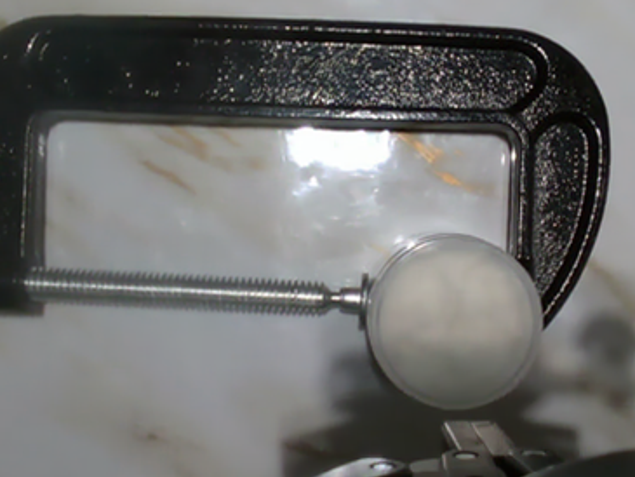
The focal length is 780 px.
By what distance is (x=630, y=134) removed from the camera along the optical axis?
0.366m

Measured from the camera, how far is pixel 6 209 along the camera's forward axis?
36.3cm

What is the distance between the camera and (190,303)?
366 mm

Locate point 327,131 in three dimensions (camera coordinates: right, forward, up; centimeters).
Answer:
(0.5, 37.2, 5.0)

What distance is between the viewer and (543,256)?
13.97 inches

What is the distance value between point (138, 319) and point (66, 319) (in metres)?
0.034

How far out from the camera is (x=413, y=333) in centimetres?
29.6

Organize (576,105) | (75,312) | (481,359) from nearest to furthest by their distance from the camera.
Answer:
(481,359)
(576,105)
(75,312)

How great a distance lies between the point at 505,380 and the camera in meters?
0.290

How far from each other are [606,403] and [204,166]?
22.1 cm

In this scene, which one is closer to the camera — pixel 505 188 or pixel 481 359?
pixel 481 359

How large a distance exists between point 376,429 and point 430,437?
26 millimetres

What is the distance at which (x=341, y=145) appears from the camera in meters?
0.372

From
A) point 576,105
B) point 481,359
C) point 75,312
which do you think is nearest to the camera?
point 481,359

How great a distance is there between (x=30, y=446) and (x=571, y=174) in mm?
284

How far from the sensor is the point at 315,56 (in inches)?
14.14

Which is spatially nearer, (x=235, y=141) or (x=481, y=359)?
(x=481, y=359)

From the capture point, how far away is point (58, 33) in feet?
1.193

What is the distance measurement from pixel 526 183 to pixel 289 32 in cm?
12.7

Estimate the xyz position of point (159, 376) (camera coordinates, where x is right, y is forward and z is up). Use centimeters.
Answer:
(-7.6, 37.6, -6.6)

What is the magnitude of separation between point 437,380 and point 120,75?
197 mm

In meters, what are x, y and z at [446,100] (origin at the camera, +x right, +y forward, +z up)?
(0.059, 0.358, 0.063)

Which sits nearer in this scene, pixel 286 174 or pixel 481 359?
pixel 481 359
